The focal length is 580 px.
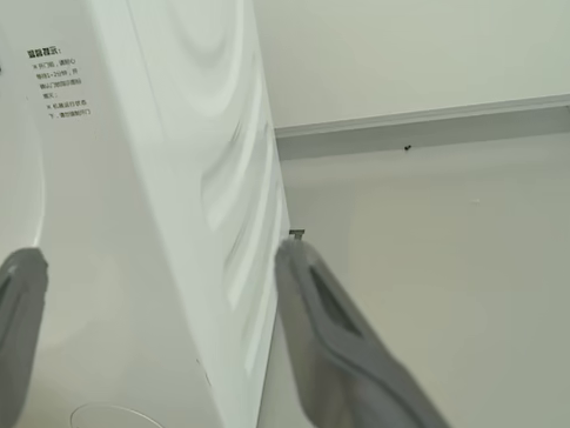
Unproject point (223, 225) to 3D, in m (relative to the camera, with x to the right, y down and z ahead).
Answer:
(-0.061, 0.011, 0.578)

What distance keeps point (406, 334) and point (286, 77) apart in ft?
1.70

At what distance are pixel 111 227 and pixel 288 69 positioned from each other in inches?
28.34

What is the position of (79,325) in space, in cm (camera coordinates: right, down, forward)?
(-17.6, 9.6, 47.6)

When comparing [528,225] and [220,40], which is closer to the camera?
[220,40]

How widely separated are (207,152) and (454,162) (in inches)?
27.49

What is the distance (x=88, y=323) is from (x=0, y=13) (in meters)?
0.26

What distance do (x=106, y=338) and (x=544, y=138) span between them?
0.95 metres

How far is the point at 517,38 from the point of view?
1.03m

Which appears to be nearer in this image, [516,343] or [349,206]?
[516,343]

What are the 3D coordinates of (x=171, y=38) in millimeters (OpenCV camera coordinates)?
(-90, -139, 455)

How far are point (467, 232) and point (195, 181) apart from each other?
22.70 inches

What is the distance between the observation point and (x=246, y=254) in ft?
2.25

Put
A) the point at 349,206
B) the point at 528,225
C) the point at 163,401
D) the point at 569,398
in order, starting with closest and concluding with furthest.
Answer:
the point at 163,401
the point at 569,398
the point at 528,225
the point at 349,206

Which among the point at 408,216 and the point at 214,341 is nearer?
the point at 214,341

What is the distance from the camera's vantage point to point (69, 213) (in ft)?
1.34

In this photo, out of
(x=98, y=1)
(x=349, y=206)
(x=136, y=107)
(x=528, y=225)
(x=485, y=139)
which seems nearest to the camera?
(x=98, y=1)

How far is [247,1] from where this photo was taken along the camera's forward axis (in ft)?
2.49

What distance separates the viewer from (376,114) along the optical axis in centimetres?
111.5

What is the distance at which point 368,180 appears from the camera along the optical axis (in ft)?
3.69

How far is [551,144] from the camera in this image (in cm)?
114.2

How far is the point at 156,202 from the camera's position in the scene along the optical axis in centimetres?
40.5

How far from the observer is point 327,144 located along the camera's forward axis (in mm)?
1235
